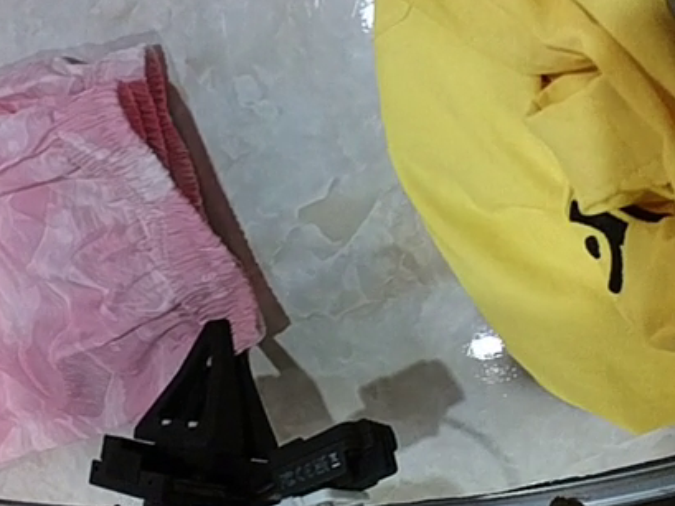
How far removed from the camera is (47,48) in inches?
12.11

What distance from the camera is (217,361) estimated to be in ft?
0.916

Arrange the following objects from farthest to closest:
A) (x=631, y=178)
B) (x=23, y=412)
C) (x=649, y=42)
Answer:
(x=23, y=412)
(x=631, y=178)
(x=649, y=42)

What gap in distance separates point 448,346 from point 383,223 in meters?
0.075

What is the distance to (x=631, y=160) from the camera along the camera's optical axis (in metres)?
0.110

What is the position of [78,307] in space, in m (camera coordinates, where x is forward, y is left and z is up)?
(0.340, 0.169, -0.036)

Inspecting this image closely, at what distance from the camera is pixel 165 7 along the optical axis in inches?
10.85

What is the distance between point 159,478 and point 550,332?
0.178 metres

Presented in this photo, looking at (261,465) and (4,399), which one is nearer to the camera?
(261,465)

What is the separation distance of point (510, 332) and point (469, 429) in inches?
5.33

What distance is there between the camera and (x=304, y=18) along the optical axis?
0.843 ft

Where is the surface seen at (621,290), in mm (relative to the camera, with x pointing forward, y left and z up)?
(124, -68, -9)

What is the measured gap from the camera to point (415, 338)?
0.296m

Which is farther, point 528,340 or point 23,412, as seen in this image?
point 23,412

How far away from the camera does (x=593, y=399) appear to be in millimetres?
181

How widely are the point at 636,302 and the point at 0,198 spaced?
379mm

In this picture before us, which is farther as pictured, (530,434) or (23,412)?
(23,412)

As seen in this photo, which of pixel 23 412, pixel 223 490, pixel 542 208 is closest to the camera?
pixel 542 208

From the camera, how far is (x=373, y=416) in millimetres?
321

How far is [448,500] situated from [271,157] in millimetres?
234

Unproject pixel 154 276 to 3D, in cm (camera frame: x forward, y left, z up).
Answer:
(30.6, 10.3, -1.3)

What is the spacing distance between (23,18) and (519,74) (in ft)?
1.056

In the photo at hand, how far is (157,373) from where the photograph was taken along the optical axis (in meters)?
0.334
